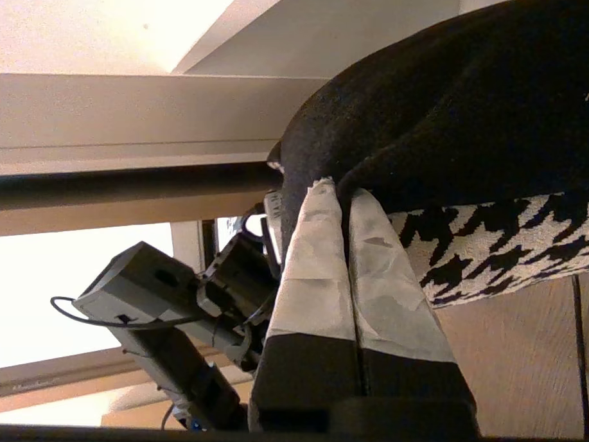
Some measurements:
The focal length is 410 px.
Next: depth of pixel x=136, y=396 minus depth of pixel x=383, y=38. (Unit: cm) approximately 73cm
Pixel x=385, y=25 is how far from the camera? (Unit: cm) approximately 61cm
Figure out whether pixel x=69, y=154 or pixel x=315, y=46 is nearer the camera. pixel x=69, y=154
How far is it from pixel x=385, y=25 over to pixel x=383, y=38? (Unit: cm) approximately 2cm
Could you estimate how far pixel x=274, y=22 is from the camera? (Unit: cm) approximately 57cm
Is pixel x=83, y=384 less than 60cm from the camera? nope
